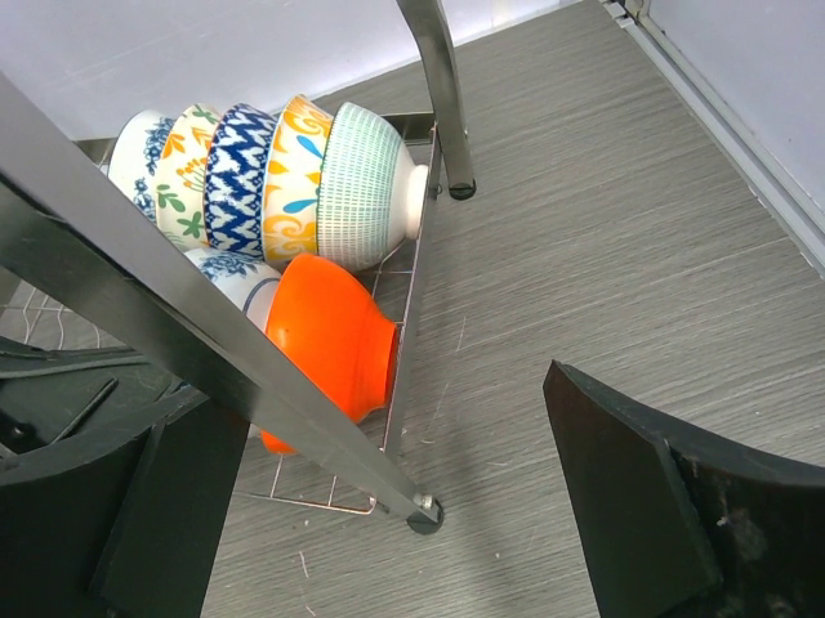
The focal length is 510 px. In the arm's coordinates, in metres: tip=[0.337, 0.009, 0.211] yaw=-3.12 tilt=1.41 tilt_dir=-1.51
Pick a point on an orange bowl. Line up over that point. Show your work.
Orange bowl: at (328, 325)
Where the gripper would land: (476, 498)
Gap right in the picture ≈ -0.053 m
Gap up in the picture ≈ 0.060 m
Picture right, in the arm's axes = (cos(yaw), sin(yaw)) = (cos(-3.12), sin(-3.12)) = (-1.000, -0.022)
Picture up, in the arm's axes = (-sin(yaw), cos(yaw)) = (0.022, -1.000)
Move = gap right × picture right + gap up × picture up = -0.053 × (-1.000, -0.022) + 0.060 × (0.022, -1.000) = (0.054, -0.059) m
Target = tip + move = (0.337, 0.009) + (0.054, -0.059) = (0.391, -0.050) m
Distance to move = √(0.054² + (-0.059)²) = 0.080 m
Lined up to begin with (within 0.02 m)? 0.080 ≥ 0.02, so no
